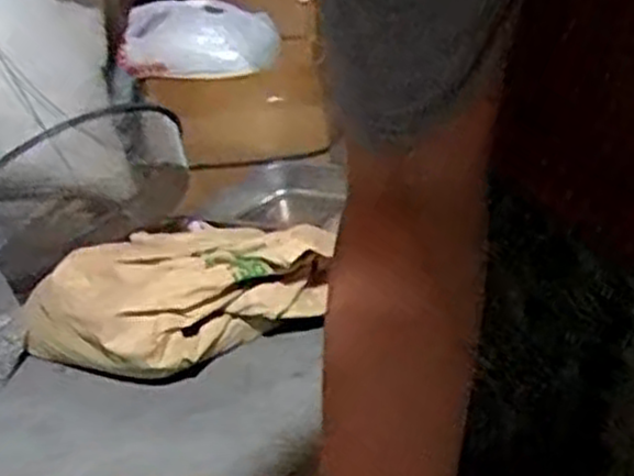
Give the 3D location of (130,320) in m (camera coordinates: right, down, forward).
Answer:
(-0.256, 0.113, 1.184)

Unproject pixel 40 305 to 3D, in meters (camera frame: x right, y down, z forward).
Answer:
(-0.401, 0.097, 1.254)

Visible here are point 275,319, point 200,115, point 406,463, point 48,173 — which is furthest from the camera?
point 200,115

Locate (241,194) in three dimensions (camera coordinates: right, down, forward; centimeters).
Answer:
(-14.8, -8.6, 168.8)

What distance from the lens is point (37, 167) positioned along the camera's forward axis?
55.94 inches

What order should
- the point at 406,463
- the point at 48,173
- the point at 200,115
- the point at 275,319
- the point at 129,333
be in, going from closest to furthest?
the point at 406,463 < the point at 129,333 < the point at 275,319 < the point at 48,173 < the point at 200,115

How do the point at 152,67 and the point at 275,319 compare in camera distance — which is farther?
the point at 152,67

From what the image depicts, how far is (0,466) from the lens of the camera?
1131 millimetres

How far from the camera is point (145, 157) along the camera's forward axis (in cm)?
168.5

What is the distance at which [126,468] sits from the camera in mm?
1116

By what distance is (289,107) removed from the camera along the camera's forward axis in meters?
1.807

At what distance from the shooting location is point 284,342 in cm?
129.9

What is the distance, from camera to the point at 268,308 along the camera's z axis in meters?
1.291

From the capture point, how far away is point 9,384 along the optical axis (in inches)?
49.60

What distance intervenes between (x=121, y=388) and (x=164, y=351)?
13.1 cm

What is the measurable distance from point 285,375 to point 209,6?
0.854 m

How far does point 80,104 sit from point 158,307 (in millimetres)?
682

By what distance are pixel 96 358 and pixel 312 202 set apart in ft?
1.907

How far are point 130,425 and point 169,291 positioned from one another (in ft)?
0.640

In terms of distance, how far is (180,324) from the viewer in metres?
1.194

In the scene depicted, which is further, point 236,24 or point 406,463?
point 236,24

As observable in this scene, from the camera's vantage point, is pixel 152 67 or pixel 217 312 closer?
pixel 217 312

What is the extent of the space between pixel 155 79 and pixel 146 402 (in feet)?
2.500
